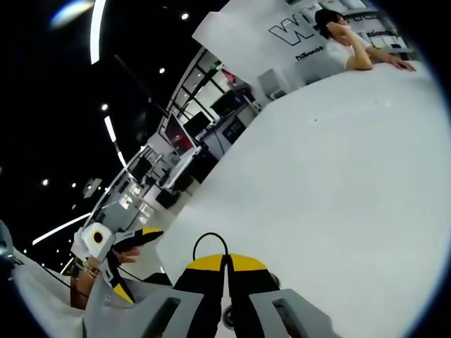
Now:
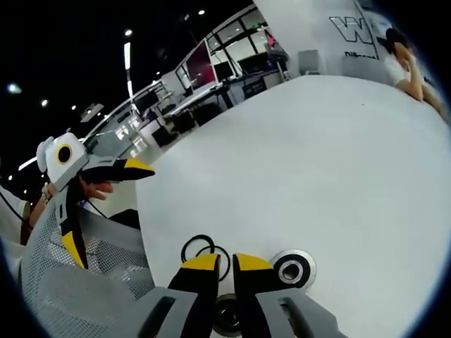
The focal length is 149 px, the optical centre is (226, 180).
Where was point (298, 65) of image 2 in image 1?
[262, 91]
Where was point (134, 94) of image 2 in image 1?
[127, 162]
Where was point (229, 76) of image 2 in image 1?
[207, 124]
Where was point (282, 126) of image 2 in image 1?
[254, 176]
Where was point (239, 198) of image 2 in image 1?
[232, 246]
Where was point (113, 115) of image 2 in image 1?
[113, 186]
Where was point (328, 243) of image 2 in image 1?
[290, 259]
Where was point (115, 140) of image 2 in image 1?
[122, 210]
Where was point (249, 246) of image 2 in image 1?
hidden
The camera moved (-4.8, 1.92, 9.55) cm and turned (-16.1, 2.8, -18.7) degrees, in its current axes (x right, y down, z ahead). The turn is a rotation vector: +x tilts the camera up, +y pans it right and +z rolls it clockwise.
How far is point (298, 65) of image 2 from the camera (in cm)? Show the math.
In image 1: (262, 91)
Lens distortion: too large to triangulate
Estimated depth: about 149.5 cm
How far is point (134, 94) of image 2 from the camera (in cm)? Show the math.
In image 1: (127, 162)
Lens distortion: too large to triangulate
Estimated depth: about 383.4 cm
